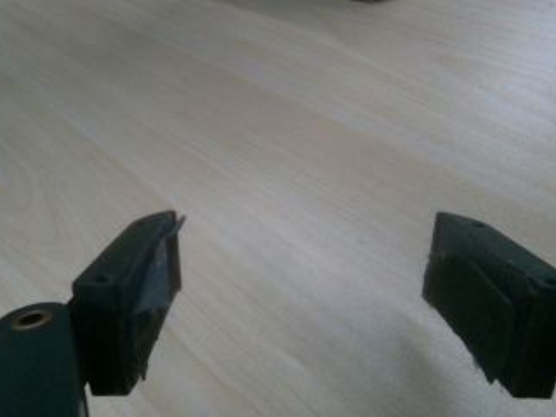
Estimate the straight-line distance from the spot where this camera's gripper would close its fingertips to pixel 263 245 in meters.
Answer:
0.044

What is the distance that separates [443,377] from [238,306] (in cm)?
7.3

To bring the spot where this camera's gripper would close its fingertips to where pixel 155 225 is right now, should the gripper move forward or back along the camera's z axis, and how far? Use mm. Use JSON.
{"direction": "back", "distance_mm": 24}

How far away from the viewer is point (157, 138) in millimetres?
197

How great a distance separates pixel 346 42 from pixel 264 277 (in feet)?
0.479

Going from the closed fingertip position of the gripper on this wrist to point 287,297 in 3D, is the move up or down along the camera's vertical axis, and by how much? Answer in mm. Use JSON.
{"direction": "down", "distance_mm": 25}

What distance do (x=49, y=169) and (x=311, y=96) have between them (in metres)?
0.144

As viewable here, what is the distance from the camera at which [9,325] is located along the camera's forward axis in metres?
0.062

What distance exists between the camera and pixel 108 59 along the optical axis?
24.2cm

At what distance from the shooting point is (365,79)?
197 millimetres

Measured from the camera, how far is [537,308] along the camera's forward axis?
0.216 feet

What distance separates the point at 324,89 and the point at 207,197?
0.084 meters

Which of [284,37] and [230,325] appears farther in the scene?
[284,37]

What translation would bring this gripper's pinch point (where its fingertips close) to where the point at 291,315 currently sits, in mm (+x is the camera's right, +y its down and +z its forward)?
(-1, 30, 25)

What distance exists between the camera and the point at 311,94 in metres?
0.197

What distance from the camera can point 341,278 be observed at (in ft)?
0.467

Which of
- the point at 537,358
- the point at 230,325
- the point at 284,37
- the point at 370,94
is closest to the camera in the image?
the point at 537,358

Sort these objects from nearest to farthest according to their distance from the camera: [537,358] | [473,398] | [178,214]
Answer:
[537,358] → [473,398] → [178,214]

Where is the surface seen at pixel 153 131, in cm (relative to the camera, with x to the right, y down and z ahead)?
(-6.7, -4.1, 20.0)

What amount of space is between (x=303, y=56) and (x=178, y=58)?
78 mm

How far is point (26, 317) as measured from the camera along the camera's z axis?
0.064 m

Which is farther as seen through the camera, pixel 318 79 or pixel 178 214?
pixel 318 79

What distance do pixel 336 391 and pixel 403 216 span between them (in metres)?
0.071

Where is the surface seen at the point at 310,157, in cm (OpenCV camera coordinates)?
(1.5, -2.4, 17.5)

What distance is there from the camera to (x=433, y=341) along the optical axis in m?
0.126

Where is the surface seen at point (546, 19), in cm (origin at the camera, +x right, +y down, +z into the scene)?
(14.0, -9.9, 20.0)

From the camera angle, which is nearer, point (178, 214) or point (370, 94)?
point (178, 214)
